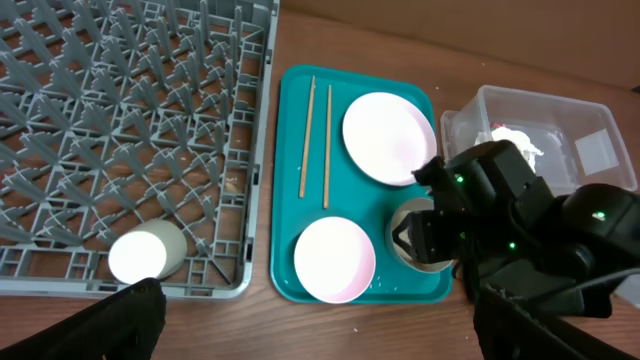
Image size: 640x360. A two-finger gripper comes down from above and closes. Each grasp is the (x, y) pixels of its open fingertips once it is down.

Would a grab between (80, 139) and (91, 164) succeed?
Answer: No

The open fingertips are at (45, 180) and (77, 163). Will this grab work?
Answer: No

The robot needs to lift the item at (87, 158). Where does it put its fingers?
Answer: [[69, 158], [102, 146]]

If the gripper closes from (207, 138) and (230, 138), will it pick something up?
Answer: Yes

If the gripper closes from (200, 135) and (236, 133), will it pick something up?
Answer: Yes

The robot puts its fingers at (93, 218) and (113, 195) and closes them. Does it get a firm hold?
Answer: No

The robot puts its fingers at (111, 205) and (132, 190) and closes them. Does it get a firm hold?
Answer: Yes

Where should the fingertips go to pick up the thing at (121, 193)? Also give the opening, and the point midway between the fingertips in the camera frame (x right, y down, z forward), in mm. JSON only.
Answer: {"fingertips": [[112, 208], [133, 188]], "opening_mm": 37, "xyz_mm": [-268, 24, 436]}

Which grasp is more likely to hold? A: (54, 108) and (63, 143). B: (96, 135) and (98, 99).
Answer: B

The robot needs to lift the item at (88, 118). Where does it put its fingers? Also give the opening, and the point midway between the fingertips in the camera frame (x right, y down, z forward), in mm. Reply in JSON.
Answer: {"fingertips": [[75, 132], [116, 103]], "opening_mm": 65, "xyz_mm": [-311, -88, 446]}

